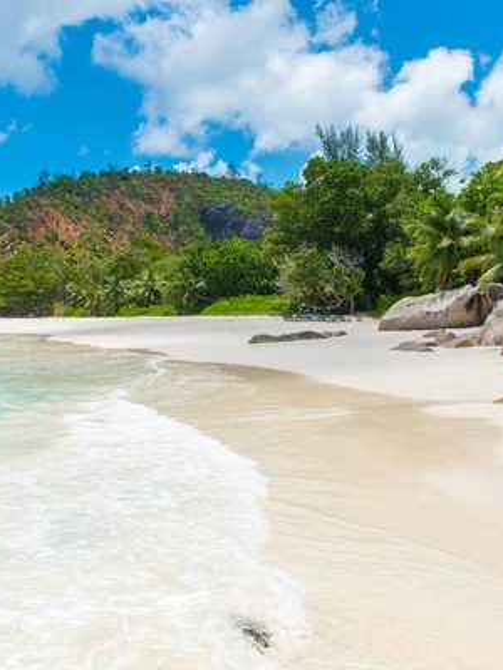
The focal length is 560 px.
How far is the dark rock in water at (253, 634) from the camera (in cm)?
278.7
